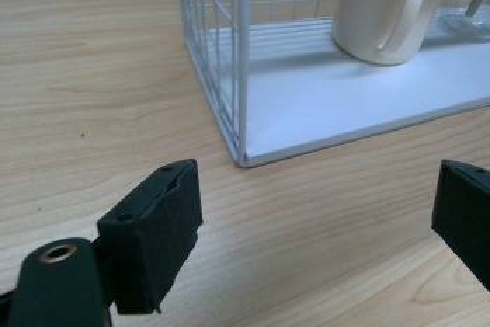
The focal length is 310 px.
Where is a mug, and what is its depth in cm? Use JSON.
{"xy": [382, 17], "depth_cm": 23.4}
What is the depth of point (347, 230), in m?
0.184
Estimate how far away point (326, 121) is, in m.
0.220
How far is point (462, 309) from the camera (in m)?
0.164
